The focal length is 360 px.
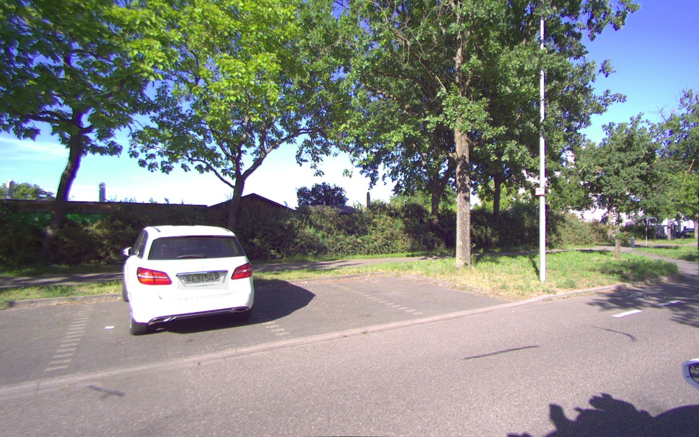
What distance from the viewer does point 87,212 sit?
1369 cm

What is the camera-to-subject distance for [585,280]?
31.6ft

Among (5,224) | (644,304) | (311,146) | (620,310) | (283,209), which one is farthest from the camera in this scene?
(311,146)

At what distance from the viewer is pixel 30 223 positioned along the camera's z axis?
1186cm

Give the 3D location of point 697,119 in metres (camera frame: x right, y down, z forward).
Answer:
(20.55, -5.79, 21.35)

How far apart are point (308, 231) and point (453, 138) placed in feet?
25.9

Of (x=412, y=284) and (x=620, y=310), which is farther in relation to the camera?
(x=412, y=284)

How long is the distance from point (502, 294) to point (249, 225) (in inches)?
409

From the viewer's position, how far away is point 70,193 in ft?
41.7

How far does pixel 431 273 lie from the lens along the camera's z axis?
10.5 m

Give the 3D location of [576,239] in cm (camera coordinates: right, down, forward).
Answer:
(1712, 136, 2739)

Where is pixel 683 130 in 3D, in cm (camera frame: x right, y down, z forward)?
(1739, -460, 1882)

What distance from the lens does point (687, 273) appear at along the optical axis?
11.9m

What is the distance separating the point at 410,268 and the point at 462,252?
1706 millimetres

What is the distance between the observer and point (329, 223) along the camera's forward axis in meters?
16.7

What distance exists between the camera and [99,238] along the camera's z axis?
1209 cm

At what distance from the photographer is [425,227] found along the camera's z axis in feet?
68.5

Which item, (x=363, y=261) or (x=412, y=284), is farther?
(x=363, y=261)

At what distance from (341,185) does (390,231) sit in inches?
377

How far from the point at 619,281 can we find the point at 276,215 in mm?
12099

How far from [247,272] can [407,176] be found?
2116 cm

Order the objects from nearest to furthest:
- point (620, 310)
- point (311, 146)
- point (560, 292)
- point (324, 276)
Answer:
point (620, 310) < point (560, 292) < point (324, 276) < point (311, 146)

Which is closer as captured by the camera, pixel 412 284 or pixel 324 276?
pixel 412 284
